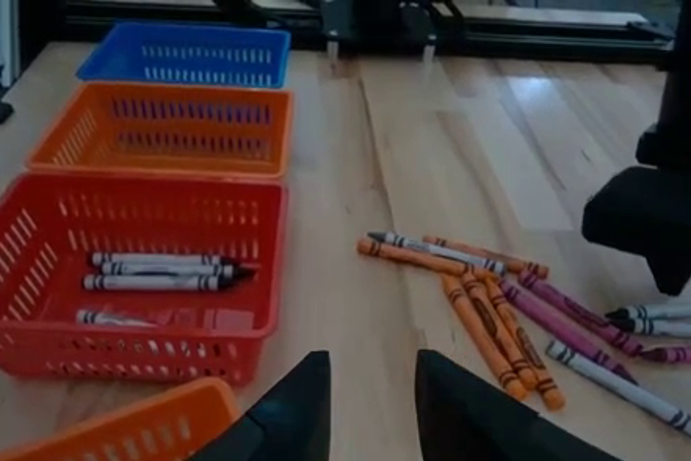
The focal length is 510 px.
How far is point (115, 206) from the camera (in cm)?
29.9
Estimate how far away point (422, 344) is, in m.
0.289
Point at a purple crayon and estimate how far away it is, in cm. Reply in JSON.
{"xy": [558, 328], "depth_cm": 29.6}
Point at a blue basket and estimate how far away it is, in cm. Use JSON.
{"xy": [148, 52], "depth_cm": 45.8}
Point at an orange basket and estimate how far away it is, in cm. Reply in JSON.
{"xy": [165, 130], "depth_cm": 38.7}
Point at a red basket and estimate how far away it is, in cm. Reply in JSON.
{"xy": [8, 295], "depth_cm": 26.5}
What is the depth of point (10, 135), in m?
0.415
